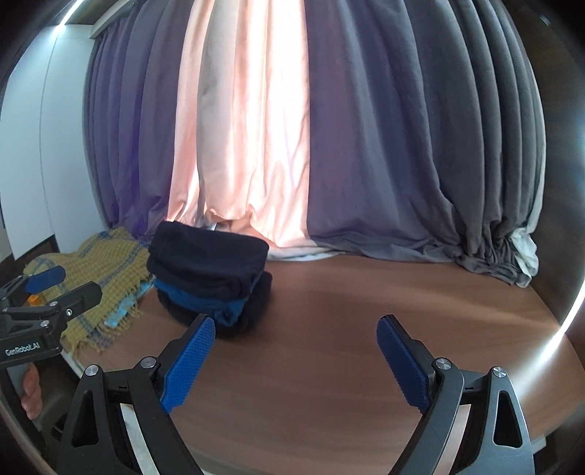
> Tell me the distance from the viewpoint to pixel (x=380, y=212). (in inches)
Around 23.0 inches
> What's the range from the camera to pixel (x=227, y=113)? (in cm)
Around 50.2 centimetres
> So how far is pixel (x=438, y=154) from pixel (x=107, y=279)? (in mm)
Around 1018 millimetres
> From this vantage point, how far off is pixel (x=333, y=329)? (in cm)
Around 43.0 centimetres
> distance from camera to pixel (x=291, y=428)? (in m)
Around 0.246 metres
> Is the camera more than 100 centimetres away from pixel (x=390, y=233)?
No
